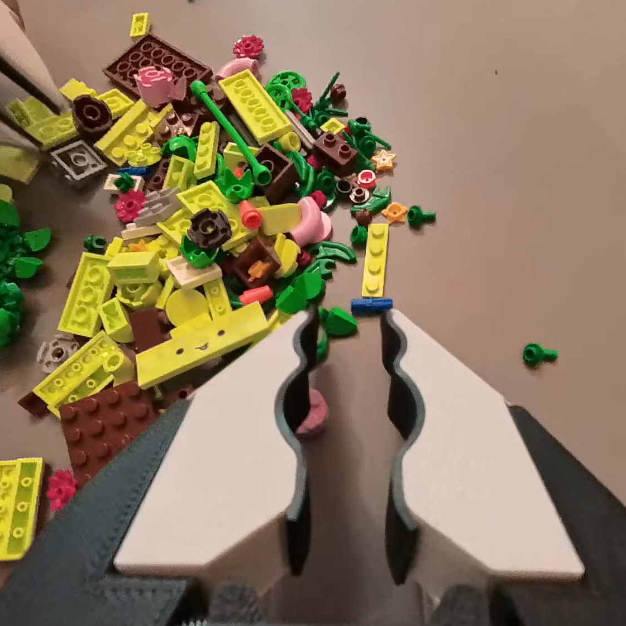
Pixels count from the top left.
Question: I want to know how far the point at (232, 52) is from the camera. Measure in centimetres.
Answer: approximately 24 centimetres

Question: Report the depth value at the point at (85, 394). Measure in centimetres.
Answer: approximately 17 centimetres

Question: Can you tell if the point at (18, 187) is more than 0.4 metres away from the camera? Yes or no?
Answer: no

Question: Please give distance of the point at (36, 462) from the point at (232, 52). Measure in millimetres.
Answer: approximately 207 millimetres

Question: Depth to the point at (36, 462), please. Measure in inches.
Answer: approximately 6 inches

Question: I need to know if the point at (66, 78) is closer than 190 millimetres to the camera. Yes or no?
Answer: no

